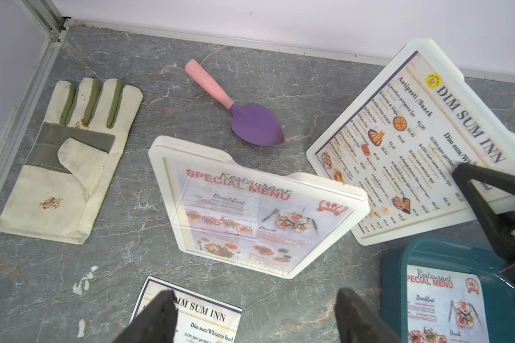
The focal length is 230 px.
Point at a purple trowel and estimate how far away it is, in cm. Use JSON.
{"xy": [251, 124], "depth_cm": 40.9}
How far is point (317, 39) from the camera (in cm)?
48.5
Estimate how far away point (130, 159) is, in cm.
37.9
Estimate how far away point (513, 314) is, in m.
0.348
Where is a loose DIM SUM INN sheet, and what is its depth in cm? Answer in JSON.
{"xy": [204, 326], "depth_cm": 31.3}
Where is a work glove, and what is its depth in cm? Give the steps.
Position in the image: (69, 162)
Endpoints: (34, 145), (111, 178)
Size in the image = √((111 - 34)² + (178 - 145)²) = 84 px
Actual size ≈ 13.6 cm
Depth = focal length · actual size / size in the image = 230 · 13.6 / 84 = 37.2 cm
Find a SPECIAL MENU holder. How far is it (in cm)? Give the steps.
Position in the image: (258, 213)
Endpoints: (160, 189), (339, 238)
Size in the image = √((339 - 160)² + (238 - 189)²) = 186 px
Actual size ≈ 16.8 cm
Depth = focal length · actual size / size in the image = 230 · 16.8 / 186 = 20.8 cm
